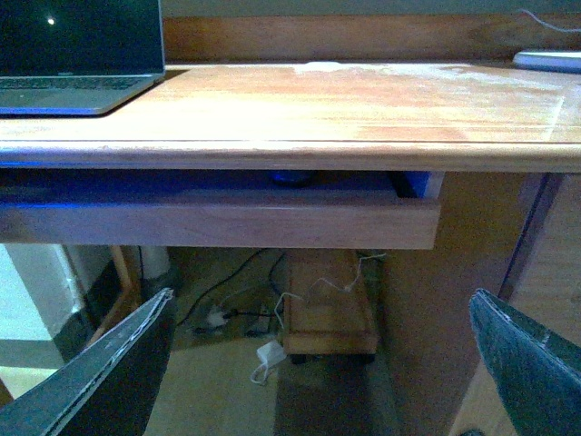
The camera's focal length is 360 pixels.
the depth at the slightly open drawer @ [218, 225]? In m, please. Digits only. 0.355
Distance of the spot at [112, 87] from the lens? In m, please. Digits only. 0.452
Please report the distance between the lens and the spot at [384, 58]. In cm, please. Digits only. 73.5
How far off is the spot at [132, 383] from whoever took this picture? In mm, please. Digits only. 78
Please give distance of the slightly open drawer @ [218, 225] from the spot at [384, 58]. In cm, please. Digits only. 57.3
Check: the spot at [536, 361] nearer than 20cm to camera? Yes
